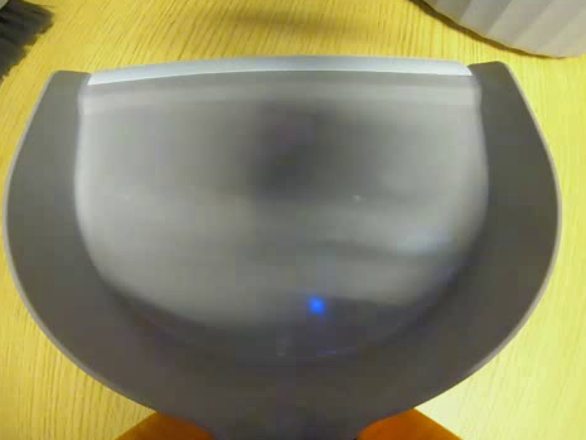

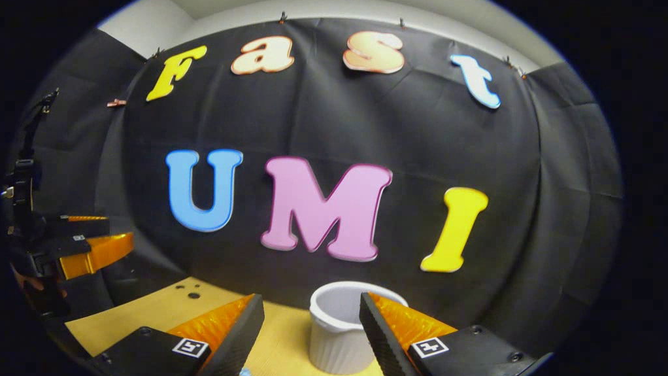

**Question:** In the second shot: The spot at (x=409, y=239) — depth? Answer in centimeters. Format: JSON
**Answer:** {"result_cm": 61.5}

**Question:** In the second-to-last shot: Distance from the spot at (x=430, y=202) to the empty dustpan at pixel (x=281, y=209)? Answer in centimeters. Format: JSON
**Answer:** {"result_cm": 6.2}

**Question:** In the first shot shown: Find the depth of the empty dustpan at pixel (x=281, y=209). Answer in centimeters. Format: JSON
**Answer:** {"result_cm": 16.2}

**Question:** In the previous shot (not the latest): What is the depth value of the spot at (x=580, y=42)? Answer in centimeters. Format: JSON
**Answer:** {"result_cm": 16.9}

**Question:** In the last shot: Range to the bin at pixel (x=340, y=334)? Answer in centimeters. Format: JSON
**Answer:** {"result_cm": 32.6}

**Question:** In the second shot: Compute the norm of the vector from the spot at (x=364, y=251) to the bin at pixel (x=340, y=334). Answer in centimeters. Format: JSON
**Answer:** {"result_cm": 33.0}

